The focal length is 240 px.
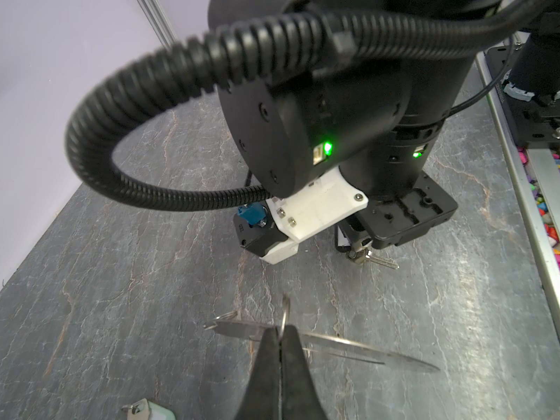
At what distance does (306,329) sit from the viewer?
24.4 cm

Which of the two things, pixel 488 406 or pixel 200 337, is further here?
pixel 200 337

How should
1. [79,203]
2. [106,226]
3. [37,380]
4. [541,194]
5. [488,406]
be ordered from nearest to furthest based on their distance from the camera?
[488,406], [541,194], [37,380], [106,226], [79,203]

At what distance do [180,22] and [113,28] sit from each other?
174 mm

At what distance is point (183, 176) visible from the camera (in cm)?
41.0

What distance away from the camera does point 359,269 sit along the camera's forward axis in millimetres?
261

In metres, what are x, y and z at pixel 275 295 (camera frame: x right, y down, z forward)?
(-0.005, 0.090, 0.268)

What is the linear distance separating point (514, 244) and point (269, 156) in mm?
284

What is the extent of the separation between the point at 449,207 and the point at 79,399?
40.5 centimetres

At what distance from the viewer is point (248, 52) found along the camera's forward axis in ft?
0.154

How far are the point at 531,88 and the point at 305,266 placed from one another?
356mm

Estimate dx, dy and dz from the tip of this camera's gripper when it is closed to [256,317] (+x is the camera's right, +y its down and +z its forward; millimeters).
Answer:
(-24, 61, 166)

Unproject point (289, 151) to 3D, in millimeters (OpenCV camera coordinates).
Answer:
(3, -17, 74)

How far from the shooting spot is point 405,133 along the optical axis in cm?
12.2

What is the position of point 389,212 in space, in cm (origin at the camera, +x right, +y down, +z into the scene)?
(7.5, 0.1, 16.4)

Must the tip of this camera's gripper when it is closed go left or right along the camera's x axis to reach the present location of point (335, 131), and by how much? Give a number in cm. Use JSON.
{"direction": "right", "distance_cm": 2.0}

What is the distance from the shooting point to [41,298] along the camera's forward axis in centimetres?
34.9

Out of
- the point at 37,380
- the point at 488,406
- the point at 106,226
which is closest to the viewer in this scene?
the point at 488,406

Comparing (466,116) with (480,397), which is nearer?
(480,397)

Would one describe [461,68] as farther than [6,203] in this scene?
No

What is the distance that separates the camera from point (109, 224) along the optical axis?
1.293ft

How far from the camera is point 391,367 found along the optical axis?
0.212 meters

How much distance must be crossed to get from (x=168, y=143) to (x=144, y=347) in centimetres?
34.9

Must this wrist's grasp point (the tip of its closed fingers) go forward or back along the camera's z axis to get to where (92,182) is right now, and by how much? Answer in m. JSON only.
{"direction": "back", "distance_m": 0.035}

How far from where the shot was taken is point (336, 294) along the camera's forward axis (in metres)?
0.254

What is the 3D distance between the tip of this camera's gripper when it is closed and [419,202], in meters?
0.133

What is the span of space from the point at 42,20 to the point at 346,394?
73.7 cm
